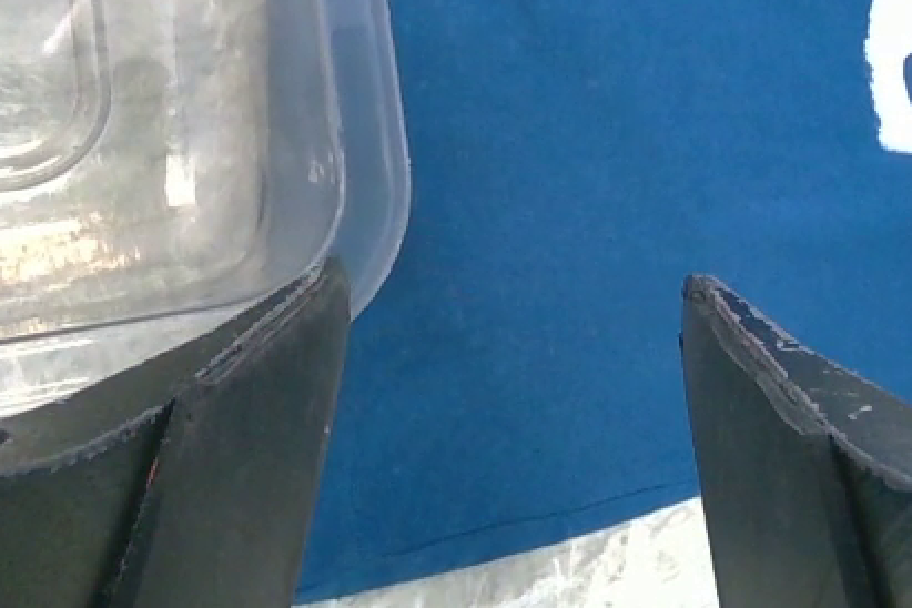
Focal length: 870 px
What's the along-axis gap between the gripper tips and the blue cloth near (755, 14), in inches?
About 8.2 inches.
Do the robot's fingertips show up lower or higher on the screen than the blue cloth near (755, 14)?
Lower.
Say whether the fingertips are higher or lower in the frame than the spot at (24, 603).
Higher.
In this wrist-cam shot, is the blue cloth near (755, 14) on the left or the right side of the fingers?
Right.
